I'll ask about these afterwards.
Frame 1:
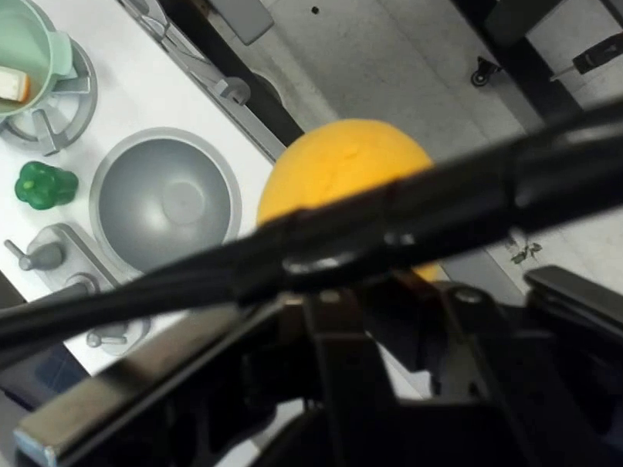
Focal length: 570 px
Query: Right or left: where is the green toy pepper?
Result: left
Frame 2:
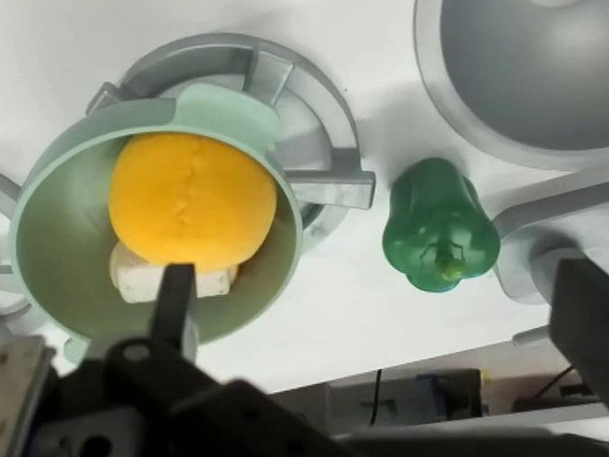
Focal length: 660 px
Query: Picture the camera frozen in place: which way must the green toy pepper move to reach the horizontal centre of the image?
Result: left
